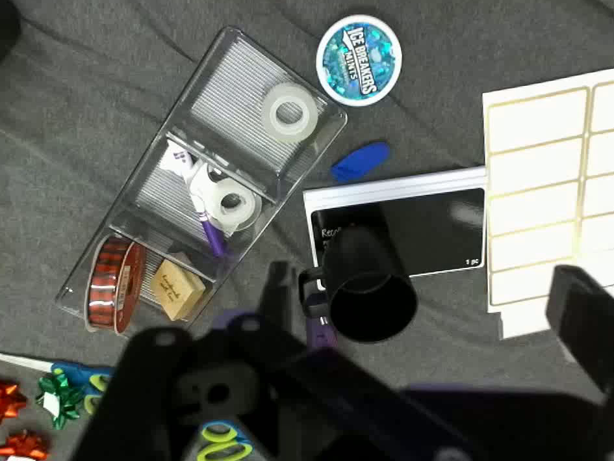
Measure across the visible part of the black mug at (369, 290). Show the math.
Actual size ≈ 11.0 cm
Endpoints: (325, 251), (407, 324)
Apparent size = √((407 − 325)² + (324 − 251)²) = 110 px
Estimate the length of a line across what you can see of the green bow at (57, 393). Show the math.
Actual size ≈ 6.6 cm
Endpoints: (46, 376), (75, 419)
Apparent size = √((75 − 46)² + (419 − 376)²) = 52 px
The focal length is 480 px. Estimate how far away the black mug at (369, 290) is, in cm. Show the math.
Distance from the camera = focal length × actual size ÷ apparent size = 480 × 11.0 ÷ 110 = 48.0 cm
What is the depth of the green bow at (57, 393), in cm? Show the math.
Distance from the camera = focal length × actual size ÷ apparent size = 480 × 6.6 ÷ 52 = 60.9 cm
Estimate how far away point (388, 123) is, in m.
0.48
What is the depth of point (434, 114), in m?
0.47
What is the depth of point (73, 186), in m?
0.48
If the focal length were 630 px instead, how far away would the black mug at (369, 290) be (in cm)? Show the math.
Distance from the camera = focal length × actual size ÷ apparent size = 630 × 11.0 ÷ 110 = 63.0 cm
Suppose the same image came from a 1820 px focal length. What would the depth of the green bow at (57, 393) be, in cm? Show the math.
Distance from the camera = focal length × actual size ÷ apparent size = 1820 × 6.6 ÷ 52 = 231.0 cm
